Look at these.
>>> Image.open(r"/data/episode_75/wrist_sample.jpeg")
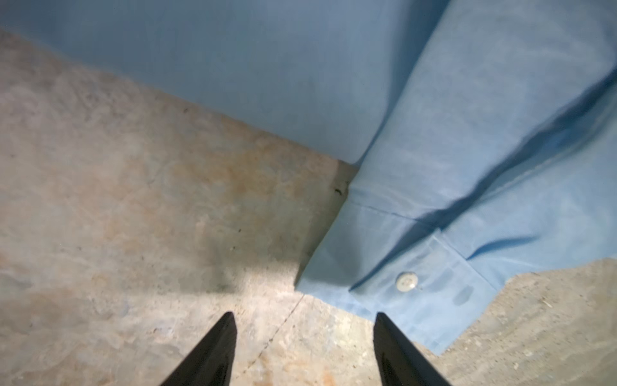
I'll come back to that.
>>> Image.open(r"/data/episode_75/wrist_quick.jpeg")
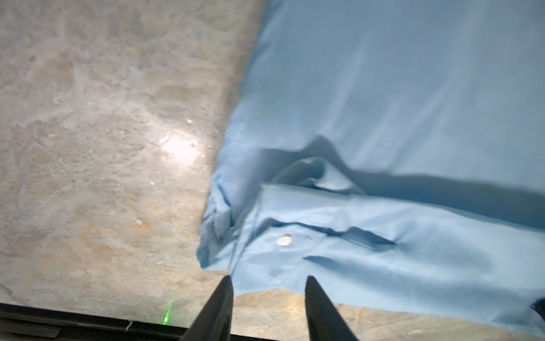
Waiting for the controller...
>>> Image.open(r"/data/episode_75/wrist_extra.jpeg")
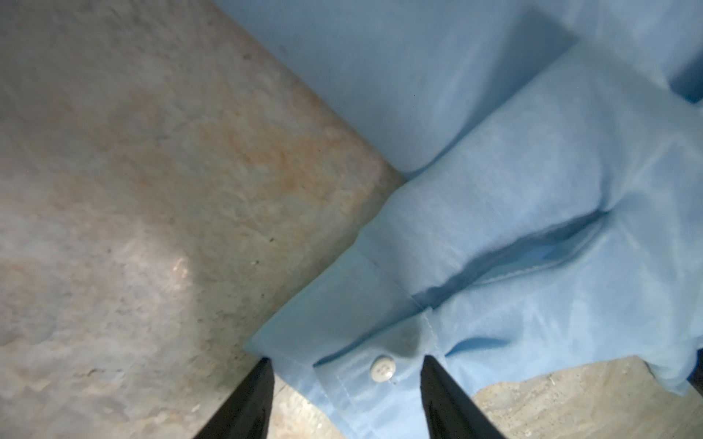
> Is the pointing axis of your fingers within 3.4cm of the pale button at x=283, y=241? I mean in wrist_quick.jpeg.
yes
